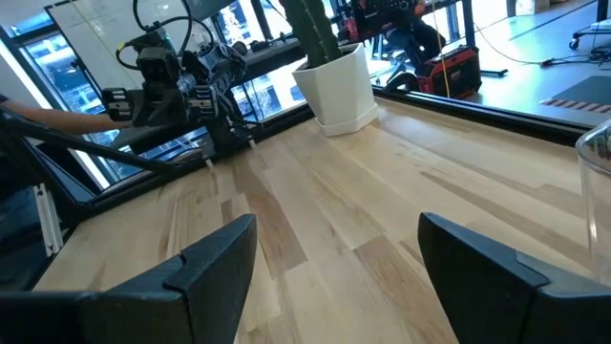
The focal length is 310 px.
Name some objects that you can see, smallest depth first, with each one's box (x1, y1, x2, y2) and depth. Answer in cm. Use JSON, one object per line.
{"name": "green cactus", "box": [279, 0, 343, 68], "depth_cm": 54.1}
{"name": "white hexagonal pot", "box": [293, 43, 379, 137], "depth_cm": 55.6}

